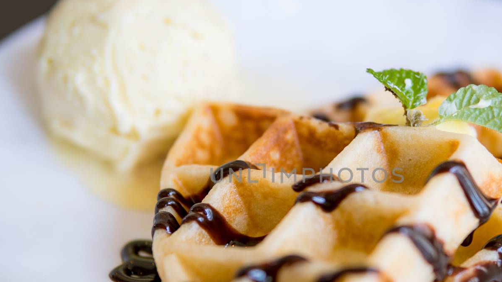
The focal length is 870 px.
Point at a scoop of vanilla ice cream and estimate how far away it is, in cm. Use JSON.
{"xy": [130, 63], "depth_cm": 25.0}
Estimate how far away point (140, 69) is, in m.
0.251
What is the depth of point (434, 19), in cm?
32.0
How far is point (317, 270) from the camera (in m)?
0.181
